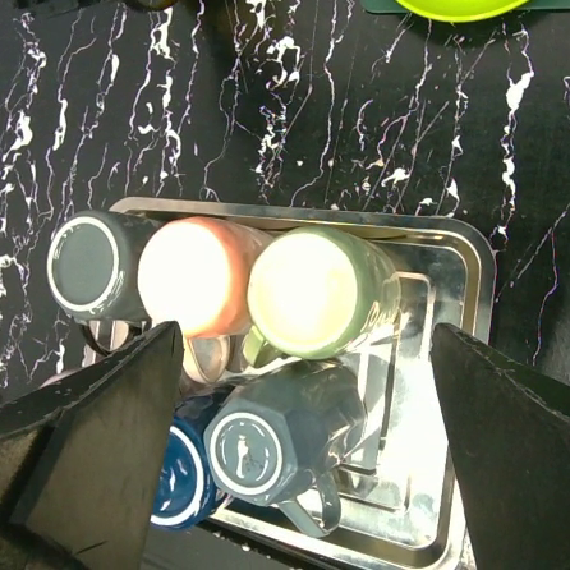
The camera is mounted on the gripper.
Do you know how far the fingertips are from the metal tray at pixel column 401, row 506?
Answer:
around 10.7 inches
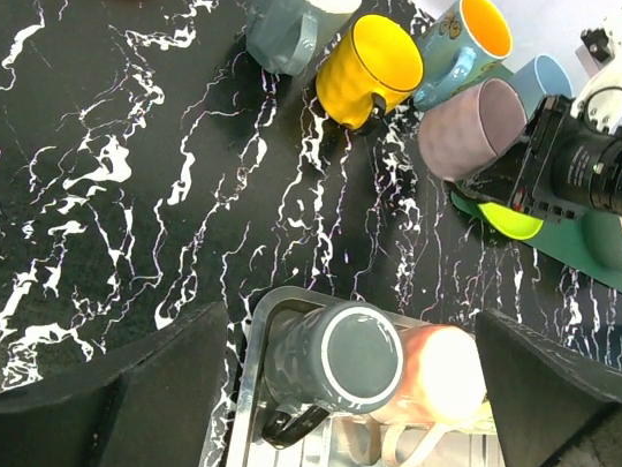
Do you know how far the fingertips are from the yellow mug at pixel column 374, row 69?
Answer:
around 14.6 inches
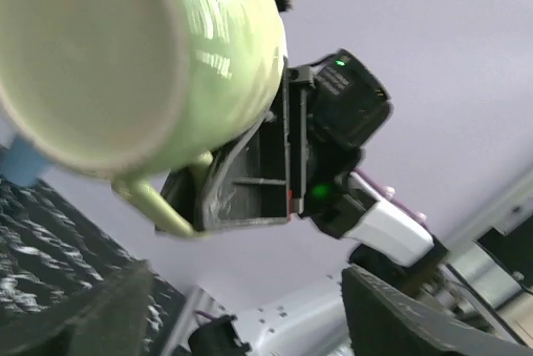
Do you know how far the fingertips are from the mug?
Answer:
around 3.1 inches
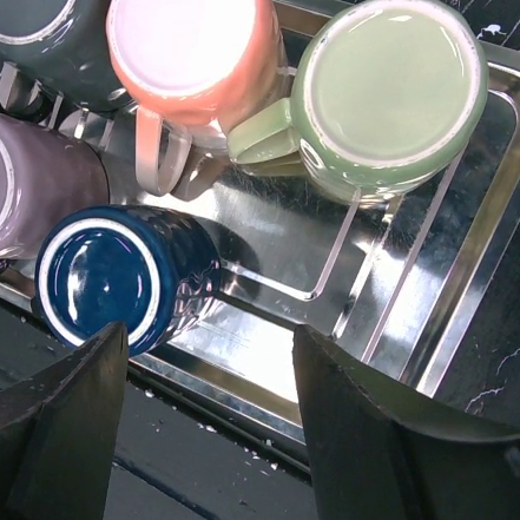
Do you know how far the fingertips are from the metal tray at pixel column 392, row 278?
Answer:
around 6.9 inches
